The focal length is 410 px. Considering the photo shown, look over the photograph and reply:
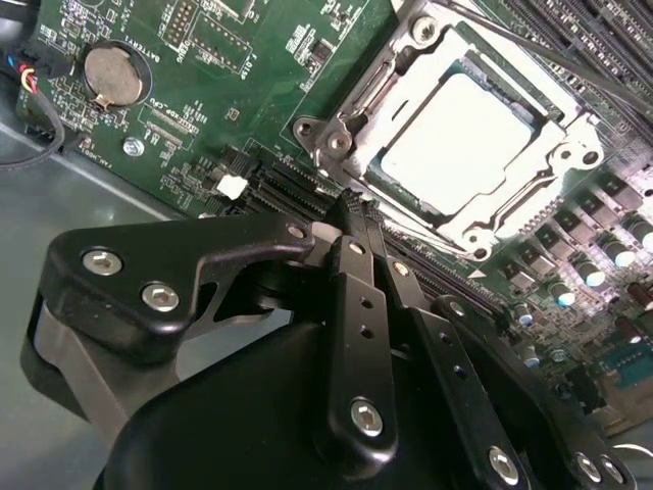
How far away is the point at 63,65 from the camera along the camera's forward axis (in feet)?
0.460

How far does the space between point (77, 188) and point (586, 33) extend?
187mm

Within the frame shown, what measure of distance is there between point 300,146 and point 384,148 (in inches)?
1.27

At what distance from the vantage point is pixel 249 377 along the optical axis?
2.69 inches

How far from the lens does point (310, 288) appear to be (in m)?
0.112

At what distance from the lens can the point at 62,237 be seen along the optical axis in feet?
0.232

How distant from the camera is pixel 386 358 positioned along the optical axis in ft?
0.255

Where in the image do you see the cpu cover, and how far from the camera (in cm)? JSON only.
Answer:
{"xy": [541, 184], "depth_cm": 15.6}

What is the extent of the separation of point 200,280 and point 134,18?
0.106 meters

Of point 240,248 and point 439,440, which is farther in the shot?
point 240,248

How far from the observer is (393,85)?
0.447 ft

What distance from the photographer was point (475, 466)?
62 mm

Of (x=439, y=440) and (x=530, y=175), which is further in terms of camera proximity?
(x=530, y=175)

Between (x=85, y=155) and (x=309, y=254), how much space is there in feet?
0.374

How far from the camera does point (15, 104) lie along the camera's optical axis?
6.20 inches

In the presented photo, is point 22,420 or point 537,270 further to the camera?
point 22,420

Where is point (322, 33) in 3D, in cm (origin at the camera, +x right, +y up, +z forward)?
(-0.1, 7.0, 13.5)

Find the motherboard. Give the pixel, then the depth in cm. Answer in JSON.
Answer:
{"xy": [235, 92], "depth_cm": 14.7}

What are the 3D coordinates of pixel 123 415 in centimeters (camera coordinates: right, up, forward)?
(-3.1, -2.6, 6.1)
